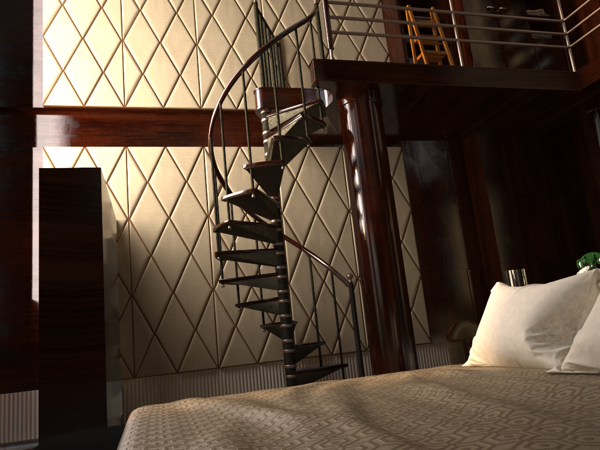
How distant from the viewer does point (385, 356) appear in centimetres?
332

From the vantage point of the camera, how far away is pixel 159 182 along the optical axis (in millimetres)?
4098

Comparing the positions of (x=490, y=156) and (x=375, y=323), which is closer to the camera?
(x=375, y=323)

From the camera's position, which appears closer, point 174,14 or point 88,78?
point 88,78

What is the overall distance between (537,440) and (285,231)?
3592 millimetres

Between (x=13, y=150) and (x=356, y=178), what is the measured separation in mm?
2567

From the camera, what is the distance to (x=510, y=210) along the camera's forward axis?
4619mm

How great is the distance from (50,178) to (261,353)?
2.06m

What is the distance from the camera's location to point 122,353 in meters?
3.75

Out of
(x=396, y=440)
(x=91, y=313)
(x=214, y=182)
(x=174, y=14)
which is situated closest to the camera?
(x=396, y=440)

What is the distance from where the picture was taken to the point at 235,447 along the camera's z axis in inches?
33.7

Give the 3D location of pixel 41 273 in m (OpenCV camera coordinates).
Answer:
(-1.30, 0.25, 2.61)

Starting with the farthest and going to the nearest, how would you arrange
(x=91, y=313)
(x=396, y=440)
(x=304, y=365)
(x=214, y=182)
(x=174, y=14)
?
1. (x=174, y=14)
2. (x=304, y=365)
3. (x=214, y=182)
4. (x=91, y=313)
5. (x=396, y=440)

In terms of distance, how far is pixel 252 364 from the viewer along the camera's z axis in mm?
3984

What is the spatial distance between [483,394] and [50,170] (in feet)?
7.95

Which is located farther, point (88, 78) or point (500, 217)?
point (500, 217)

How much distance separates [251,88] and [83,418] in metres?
2.97

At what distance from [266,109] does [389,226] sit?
1256mm

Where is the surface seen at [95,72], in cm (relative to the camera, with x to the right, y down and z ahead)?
(-164, -122, 416)

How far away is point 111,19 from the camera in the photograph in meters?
4.30

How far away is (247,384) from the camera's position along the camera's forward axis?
3.95m

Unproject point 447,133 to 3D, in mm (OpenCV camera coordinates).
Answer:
(1338, -832, 4717)

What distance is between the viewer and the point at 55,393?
2.51m
